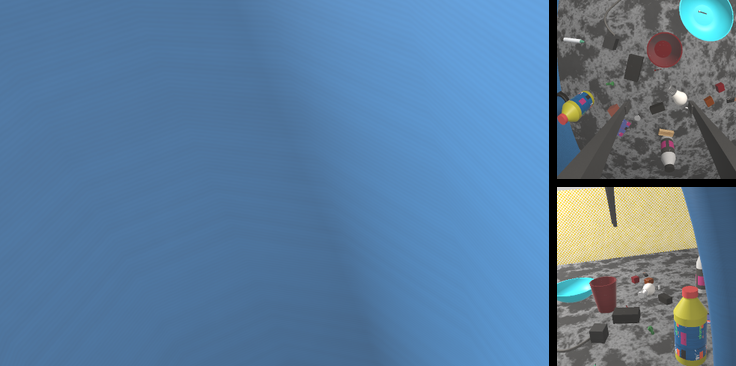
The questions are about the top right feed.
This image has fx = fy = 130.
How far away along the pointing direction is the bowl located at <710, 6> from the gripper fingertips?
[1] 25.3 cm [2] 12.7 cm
1
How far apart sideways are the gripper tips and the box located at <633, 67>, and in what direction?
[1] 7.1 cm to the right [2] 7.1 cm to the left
2
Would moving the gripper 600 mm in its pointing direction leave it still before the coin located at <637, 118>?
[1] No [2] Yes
1
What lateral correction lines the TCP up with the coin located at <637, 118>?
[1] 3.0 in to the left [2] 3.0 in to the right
1
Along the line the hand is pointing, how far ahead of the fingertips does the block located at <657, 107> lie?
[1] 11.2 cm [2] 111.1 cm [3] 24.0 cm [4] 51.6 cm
3
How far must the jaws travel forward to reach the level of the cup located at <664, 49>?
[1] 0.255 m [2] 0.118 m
1
